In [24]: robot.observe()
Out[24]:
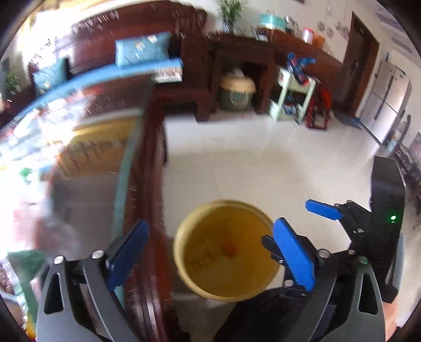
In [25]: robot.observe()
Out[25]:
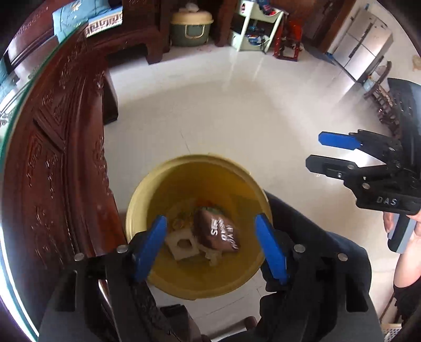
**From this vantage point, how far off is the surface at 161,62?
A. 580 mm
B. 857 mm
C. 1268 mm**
B

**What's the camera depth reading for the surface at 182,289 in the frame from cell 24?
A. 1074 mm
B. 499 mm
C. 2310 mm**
B

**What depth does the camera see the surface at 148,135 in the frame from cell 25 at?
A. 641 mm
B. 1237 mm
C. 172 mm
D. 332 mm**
A

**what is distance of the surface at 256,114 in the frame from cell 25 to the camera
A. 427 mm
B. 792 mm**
B

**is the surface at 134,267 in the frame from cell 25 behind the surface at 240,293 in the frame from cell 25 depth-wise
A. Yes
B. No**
B

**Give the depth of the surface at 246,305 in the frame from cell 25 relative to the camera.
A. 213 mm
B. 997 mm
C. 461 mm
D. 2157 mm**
C

